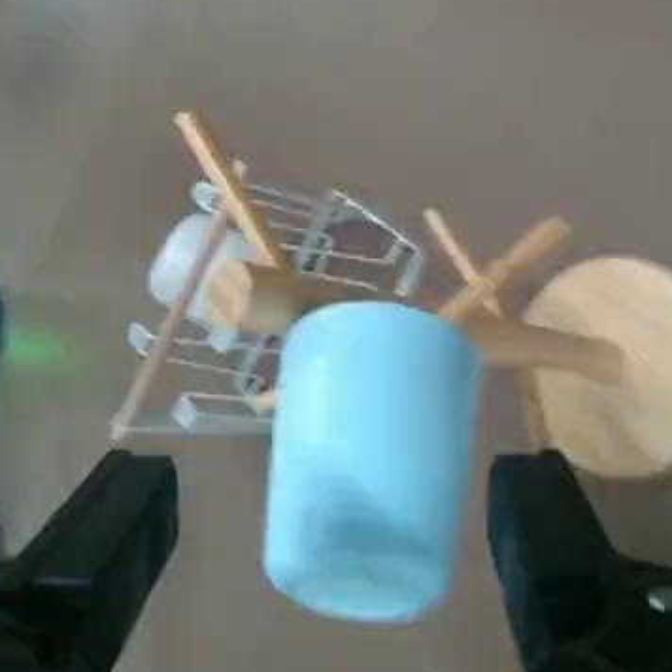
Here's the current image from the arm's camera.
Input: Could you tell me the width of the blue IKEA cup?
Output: That'd be about 6.4 cm.
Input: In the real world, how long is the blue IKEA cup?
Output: My estimate is 10.1 cm.
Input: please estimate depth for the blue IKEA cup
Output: Estimated at 23.8 cm.
